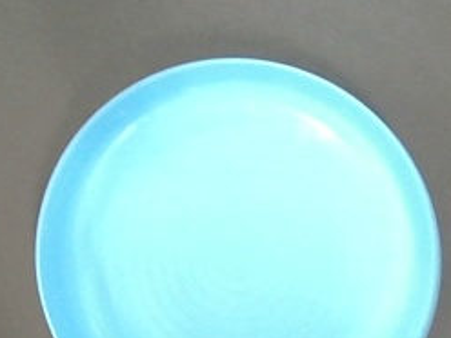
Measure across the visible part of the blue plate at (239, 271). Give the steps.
True size ≈ 18.9 cm
Edge pixels: (38, 216), (441, 277)
Apparent size = √((441 − 38)² + (277 − 216)²) = 408 px
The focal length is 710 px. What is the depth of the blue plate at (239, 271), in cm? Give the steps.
Depth = focal length × true size ÷ apparent size = 710 × 18.9 ÷ 408 = 32.9 cm
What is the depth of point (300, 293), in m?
0.342
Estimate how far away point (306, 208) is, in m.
0.336
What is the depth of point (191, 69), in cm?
31.5
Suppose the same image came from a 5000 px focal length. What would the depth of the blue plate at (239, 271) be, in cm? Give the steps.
Depth = focal length × true size ÷ apparent size = 5000 × 18.9 ÷ 408 = 231.6 cm
